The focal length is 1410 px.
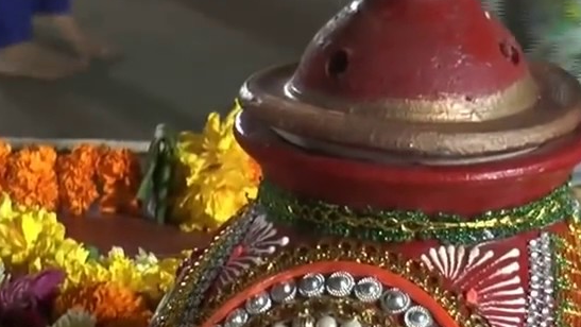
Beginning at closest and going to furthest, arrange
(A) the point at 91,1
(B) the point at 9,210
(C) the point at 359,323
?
(C) the point at 359,323 → (B) the point at 9,210 → (A) the point at 91,1

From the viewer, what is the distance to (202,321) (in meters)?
0.64

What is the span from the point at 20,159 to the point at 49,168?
3cm

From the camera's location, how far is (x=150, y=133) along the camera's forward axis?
6.61 ft

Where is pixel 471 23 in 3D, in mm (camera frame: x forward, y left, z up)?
(618, -80, 62)

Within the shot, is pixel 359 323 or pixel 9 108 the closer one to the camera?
pixel 359 323

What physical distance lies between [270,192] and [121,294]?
0.41 meters

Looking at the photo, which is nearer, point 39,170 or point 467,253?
point 467,253

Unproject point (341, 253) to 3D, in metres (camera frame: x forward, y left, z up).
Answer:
(0.61, -0.02, -0.04)

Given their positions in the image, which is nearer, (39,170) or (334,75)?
(334,75)

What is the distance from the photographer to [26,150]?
54.0 inches

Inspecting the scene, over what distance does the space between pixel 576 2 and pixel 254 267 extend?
0.89 m

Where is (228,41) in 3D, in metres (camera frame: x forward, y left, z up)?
(2.02, 0.09, 0.17)

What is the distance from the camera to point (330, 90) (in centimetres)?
61

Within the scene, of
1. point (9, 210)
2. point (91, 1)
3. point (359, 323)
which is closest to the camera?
point (359, 323)

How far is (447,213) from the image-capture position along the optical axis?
609 millimetres

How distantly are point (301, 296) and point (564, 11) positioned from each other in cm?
90

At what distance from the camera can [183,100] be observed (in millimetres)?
2058

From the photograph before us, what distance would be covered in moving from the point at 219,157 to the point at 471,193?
0.69 meters

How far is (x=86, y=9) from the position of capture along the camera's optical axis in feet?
6.43

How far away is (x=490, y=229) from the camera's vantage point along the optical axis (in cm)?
62

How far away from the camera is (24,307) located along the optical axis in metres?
1.03

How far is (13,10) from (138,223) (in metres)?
0.71
